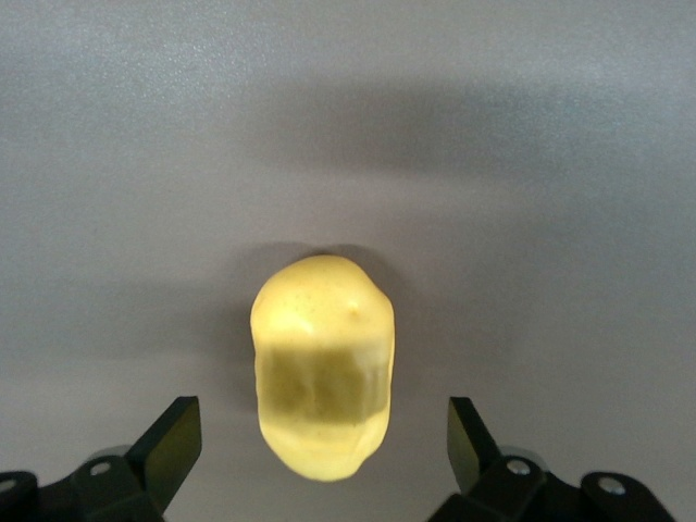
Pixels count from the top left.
If I'm looking through this camera, how far away is point column 77, row 84 in mm? Leave out the unit.
Answer: 157
How far off is point column 432, row 277 from whoever took this picture in mm? Leave out the unit.
Answer: 190
Quick one: depth of point column 339, row 337 in mm? Leave out the unit.
Answer: 146
